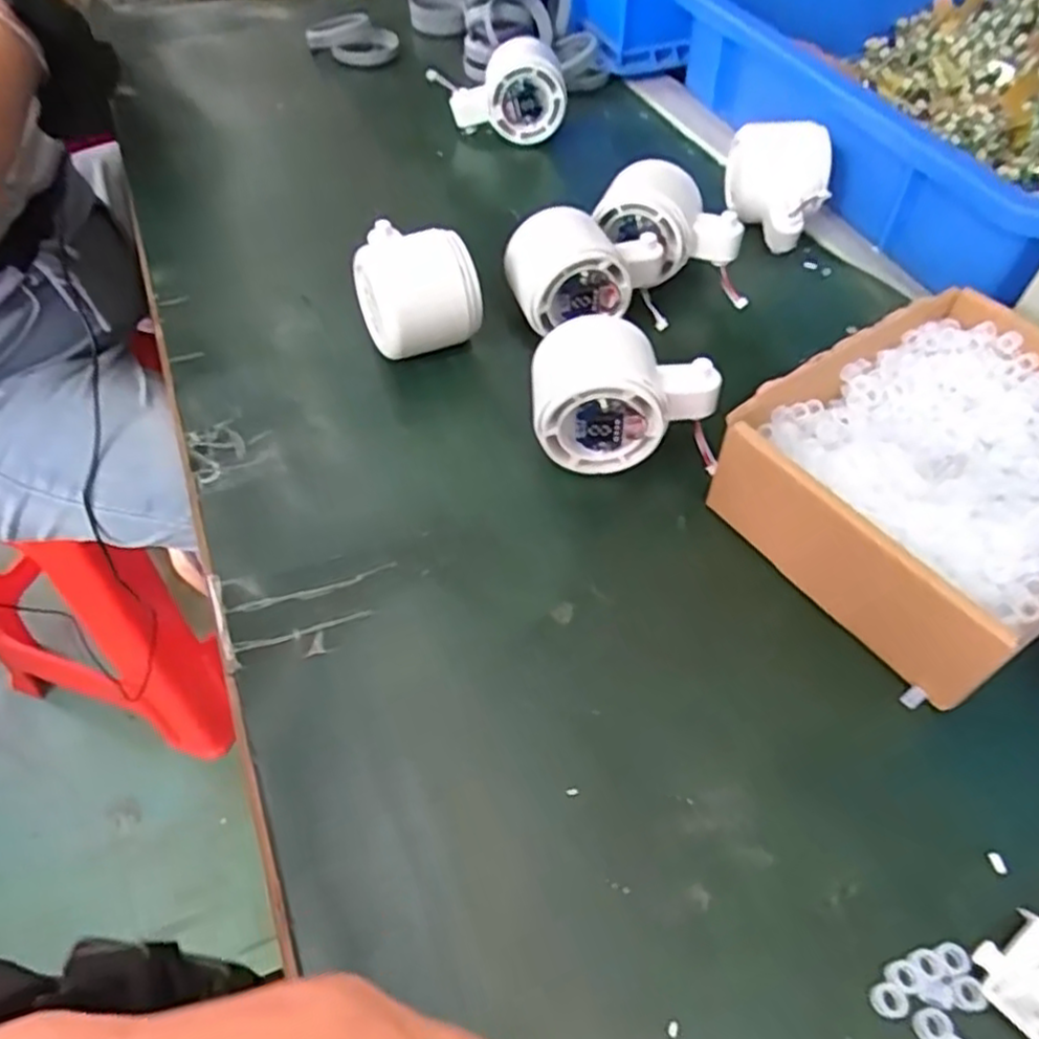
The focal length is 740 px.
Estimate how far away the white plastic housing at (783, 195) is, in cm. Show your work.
Opposite edges: (777, 121), (777, 254)
Actual span ≈ 8.5 cm
Apparent span = 254 − 121 = 133 px
Depth = focal length × actual span / apparent span = 740 × 8.5 / 133 = 47.3 cm
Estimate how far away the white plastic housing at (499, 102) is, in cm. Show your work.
Opposite edges: (426, 76), (564, 76)
Actual span ≈ 10.4 cm
Apparent span = 564 − 426 = 138 px
Depth = focal length × actual span / apparent span = 740 × 10.4 / 138 = 55.8 cm
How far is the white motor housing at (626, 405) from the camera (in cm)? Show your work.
Opposite edges: (531, 392), (721, 392)
Actual span ≈ 8.9 cm
Apparent span = 721 − 531 = 190 px
Depth = focal length × actual span / apparent span = 740 × 8.9 / 190 = 34.7 cm
